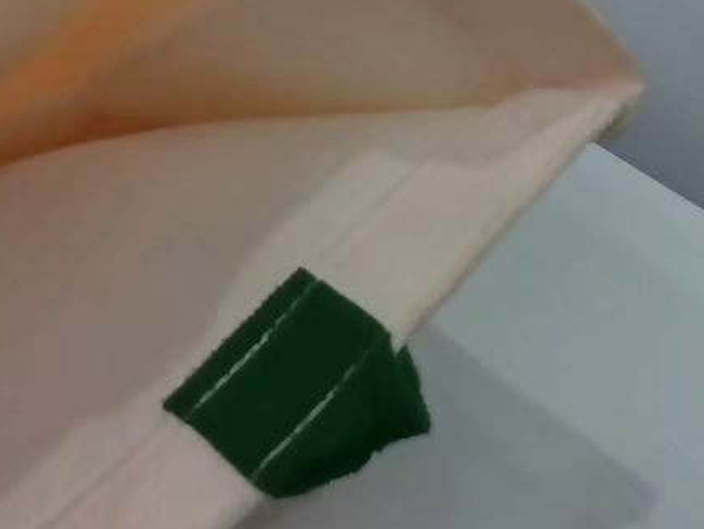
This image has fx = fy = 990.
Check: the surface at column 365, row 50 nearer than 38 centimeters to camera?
Yes.
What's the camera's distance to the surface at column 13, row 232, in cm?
The surface at column 13, row 232 appears at a camera distance of 26.7 centimeters.
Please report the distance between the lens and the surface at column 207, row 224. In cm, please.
The z-distance from the camera to the surface at column 207, row 224 is 24.2 centimeters.
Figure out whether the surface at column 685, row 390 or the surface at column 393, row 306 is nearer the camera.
Checking the surface at column 393, row 306 against the surface at column 685, row 390, the one with less depth is the surface at column 393, row 306.
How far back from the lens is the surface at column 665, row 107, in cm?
Looking through the camera, the surface at column 665, row 107 is about 40.6 centimeters away.
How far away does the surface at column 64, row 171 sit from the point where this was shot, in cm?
The z-distance from the camera to the surface at column 64, row 171 is 27.7 centimeters.
